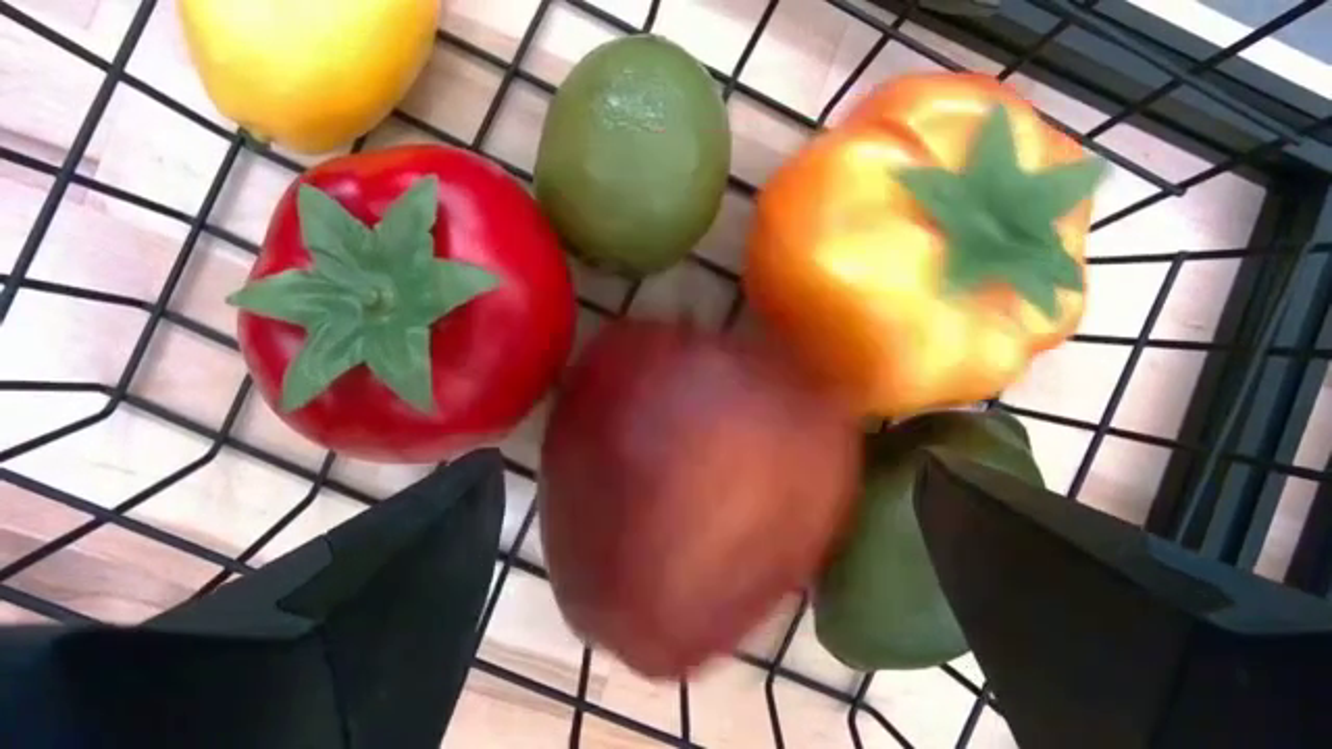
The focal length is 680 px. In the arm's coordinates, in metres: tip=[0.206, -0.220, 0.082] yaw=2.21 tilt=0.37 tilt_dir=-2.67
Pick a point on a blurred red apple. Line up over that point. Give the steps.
Blurred red apple: pixel (698, 489)
Going straight down, the gripper lands at: (710, 467)
Offset right in the picture ≈ -0.002 m
Offset up in the picture ≈ -0.005 m
Picture right, in the arm's axes = (cos(yaw), sin(yaw)) = (cos(2.21), sin(2.21)) = (-0.597, 0.803)
Picture up, in the arm's axes = (-sin(yaw), cos(yaw)) = (-0.803, -0.597)
Move = offset right × picture right + offset up × picture up = -0.002 × (-0.597, 0.803) + (-0.005) × (-0.803, -0.597) = (0.005, 0.001) m
Target = tip + move = (0.206, -0.220) + (0.005, 0.001) = (0.211, -0.219) m
Length of the move = √(0.005² + 0.001²) = 0.005 m
Already lined up (within 0.02 m)? 0.005 < 0.02, so yes
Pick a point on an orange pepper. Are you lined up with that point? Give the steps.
Orange pepper: pixel (929, 238)
Going straight down, the gripper lands at: (710, 467)
Offset right in the picture ≈ 0.048 m
Offset up in the picture ≈ 0.046 m
Picture right, in the arm's axes = (cos(yaw), sin(yaw)) = (cos(2.21), sin(2.21)) = (-0.597, 0.803)
Picture up, in the arm's axes = (-sin(yaw), cos(yaw)) = (-0.803, -0.597)
Move = offset right × picture right + offset up × picture up = 0.048 × (-0.597, 0.803) + 0.046 × (-0.803, -0.597) = (-0.066, 0.011) m
Target = tip + move = (0.206, -0.220) + (-0.066, 0.011) = (0.140, -0.209) m
Length of the move = √((-0.066)² + 0.011²) = 0.067 m
Lined up (within 0.02 m)? 0.067 ≥ 0.02, so no
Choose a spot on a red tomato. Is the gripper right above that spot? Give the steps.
Red tomato: pixel (396, 292)
Going straight down, the gripper lands at: (710, 467)
Offset right in the picture ≈ -0.058 m
Offset up in the picture ≈ 0.033 m
Picture right, in the arm's axes = (cos(yaw), sin(yaw)) = (cos(2.21), sin(2.21)) = (-0.597, 0.803)
Picture up, in the arm's axes = (-sin(yaw), cos(yaw)) = (-0.803, -0.597)
Move = offset right × picture right + offset up × picture up = -0.058 × (-0.597, 0.803) + 0.033 × (-0.803, -0.597) = (0.008, -0.066) m
Target = tip + move = (0.206, -0.220) + (0.008, -0.066) = (0.214, -0.286) m
Length of the move = √(0.008² + (-0.066)²) = 0.066 m
Lined up (within 0.02 m)? 0.066 ≥ 0.02, so no
